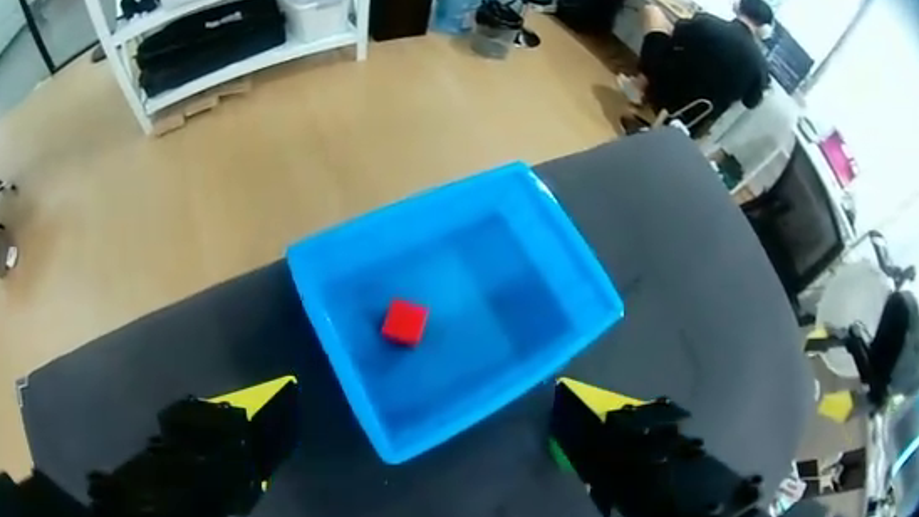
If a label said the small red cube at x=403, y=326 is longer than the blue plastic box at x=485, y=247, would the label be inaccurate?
yes
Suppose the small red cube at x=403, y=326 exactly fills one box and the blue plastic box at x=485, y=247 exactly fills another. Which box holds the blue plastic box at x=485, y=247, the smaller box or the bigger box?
the bigger box
